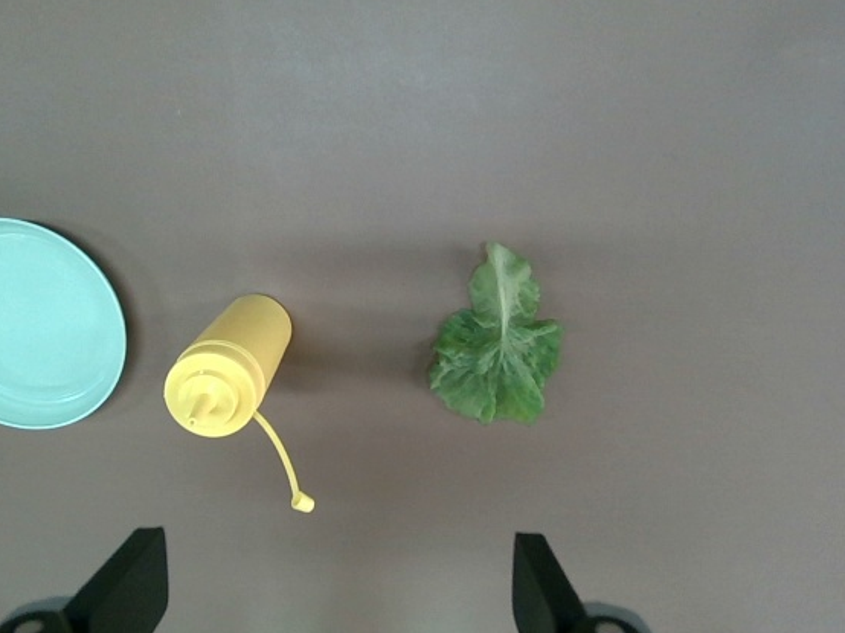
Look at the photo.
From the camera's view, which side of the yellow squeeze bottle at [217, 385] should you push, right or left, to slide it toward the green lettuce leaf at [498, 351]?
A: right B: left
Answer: B
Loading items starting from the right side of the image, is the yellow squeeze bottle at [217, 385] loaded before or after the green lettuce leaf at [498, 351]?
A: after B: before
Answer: A
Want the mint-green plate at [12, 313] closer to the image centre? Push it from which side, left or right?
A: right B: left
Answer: B
